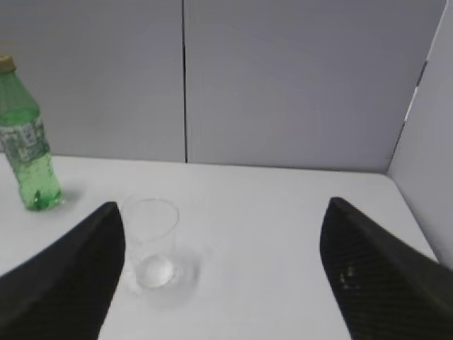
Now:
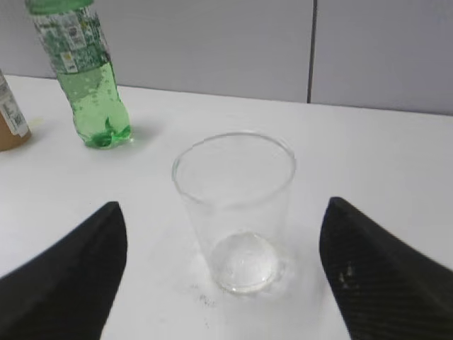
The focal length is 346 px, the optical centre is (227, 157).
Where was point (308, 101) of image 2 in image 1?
[186, 161]
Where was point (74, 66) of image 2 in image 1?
[27, 157]
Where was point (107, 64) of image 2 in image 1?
[48, 151]
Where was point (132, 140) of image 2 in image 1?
[63, 202]
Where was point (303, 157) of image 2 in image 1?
[185, 205]
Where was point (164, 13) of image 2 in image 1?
[82, 107]
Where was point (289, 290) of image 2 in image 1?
[179, 281]
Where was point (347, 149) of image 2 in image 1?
[211, 197]
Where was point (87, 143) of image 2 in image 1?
[29, 207]
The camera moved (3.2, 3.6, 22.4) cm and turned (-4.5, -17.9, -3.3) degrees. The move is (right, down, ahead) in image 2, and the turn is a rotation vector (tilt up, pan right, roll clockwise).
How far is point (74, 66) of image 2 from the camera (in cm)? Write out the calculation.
Match in image 1: (27, 157)
Lens distortion: small
Corrected for the turn = (27, 157) rotated by (4.5, 17.9, 3.3) degrees = (153, 124)
Disparity in x = 153 - 74 = 79 px
Pixels from centre = 153 - 227 = -74 px
Depth = (focal length * move right - pixels from centre * move ahead) / disparity = (346 * 3.2 - (-74) * 22.4) / 79 = (1107.2 - (-1657.6)) / 79 = 2764.8 / 79 = 35.0 cm
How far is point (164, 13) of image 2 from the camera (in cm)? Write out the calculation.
Match in image 1: (82, 107)
Lens distortion: small
Corrected for the turn = (82, 107) rotated by (4.5, 17.9, 3.3) degrees = (200, 79)
Disparity in y = 79 - 13 = 66 px
Pixels from centre = 79 - 157 = -78 px
Depth = (focal length * move down - pixels from centre * move ahead) / disparity = (346 * 3.6 - (-78) * 22.4) / 66 = (1245.6 - (-1747.2)) / 66 = 2992.8 / 66 = 45.3 cm
